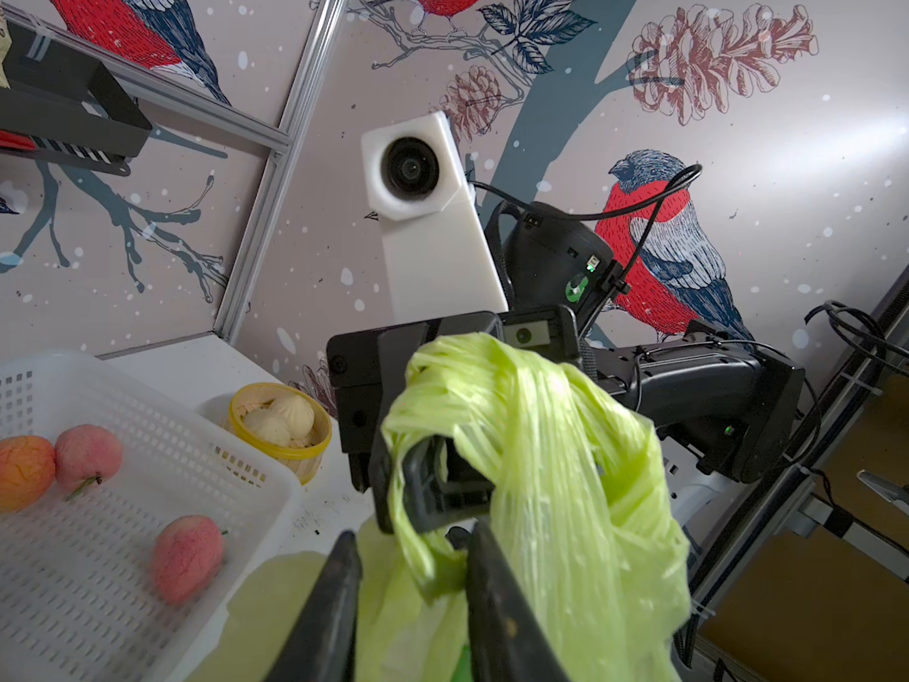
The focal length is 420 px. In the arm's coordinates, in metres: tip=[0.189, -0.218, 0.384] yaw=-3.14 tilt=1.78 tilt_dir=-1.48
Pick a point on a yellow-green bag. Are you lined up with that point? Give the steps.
Yellow-green bag: at (592, 541)
Spot straight below the gripper: (408, 544)
Offset right in the image ≈ 0.039 m
Offset up in the image ≈ 0.002 m
Image right, in the arm's axes = (cos(yaw), sin(yaw)) = (cos(-3.14), sin(-3.14)) = (-1.000, -0.002)
Image up, in the arm's axes = (-sin(yaw), cos(yaw)) = (0.002, -1.000)
Move = offset right × image right + offset up × image up = 0.039 × (-1.000, -0.002) + 0.002 × (0.002, -1.000) = (-0.039, -0.002) m
Goal = tip + move = (0.189, -0.218) + (-0.039, -0.002) = (0.150, -0.220) m
Distance to move = √((-0.039)² + (-0.002)²) = 0.039 m
Lined up (within 0.02 m)? 0.039 ≥ 0.02, so no
